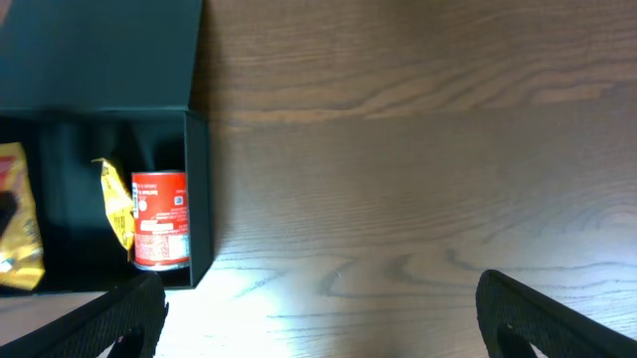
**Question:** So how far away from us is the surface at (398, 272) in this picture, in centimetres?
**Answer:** Approximately 42.5 centimetres.

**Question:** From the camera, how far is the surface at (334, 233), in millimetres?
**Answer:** Approximately 415 millimetres.

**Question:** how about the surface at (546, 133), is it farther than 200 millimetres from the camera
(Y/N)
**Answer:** Y.

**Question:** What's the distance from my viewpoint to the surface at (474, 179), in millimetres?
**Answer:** Approximately 424 millimetres.

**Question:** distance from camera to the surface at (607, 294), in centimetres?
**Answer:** Approximately 44.9 centimetres.

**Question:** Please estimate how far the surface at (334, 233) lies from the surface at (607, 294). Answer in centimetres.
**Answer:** Approximately 39.7 centimetres.

